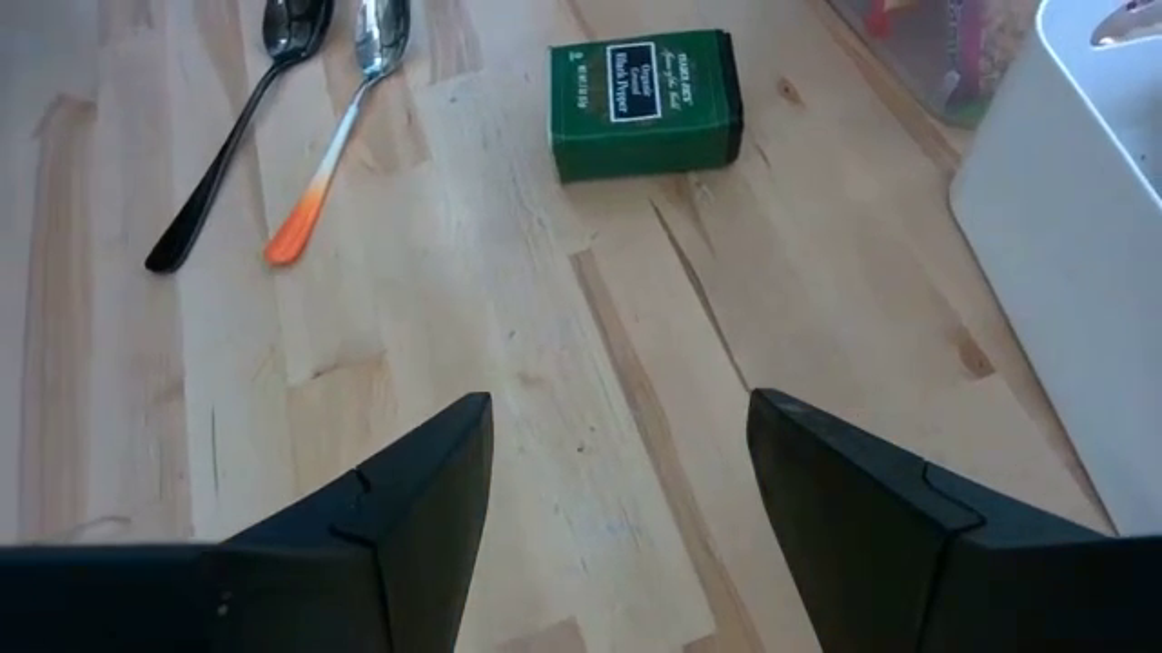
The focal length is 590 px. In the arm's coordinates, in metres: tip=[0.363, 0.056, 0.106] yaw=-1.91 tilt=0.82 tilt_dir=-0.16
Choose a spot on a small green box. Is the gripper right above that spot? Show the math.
Small green box: at (647, 98)
Where the gripper would land: (667, 512)
Error right in the picture ≈ 0.004 m
Error up in the picture ≈ 0.164 m
Picture right, in the arm's axes = (cos(yaw), sin(yaw)) = (cos(-1.91), sin(-1.91)) = (-0.333, -0.943)
Picture up, in the arm's axes = (-sin(yaw), cos(yaw)) = (0.943, -0.333)
Move = error right * picture right + error up * picture up = 0.004 * (-0.333, -0.943) + 0.164 * (0.943, -0.333) = (0.153, -0.058) m
Goal = tip + move = (0.363, 0.056) + (0.153, -0.058) = (0.516, -0.002) m
Length of the move = sqrt(0.153^2 + (-0.058)^2) = 0.164 m
Lined up (within 0.02 m)? 0.164 >= 0.02, so no
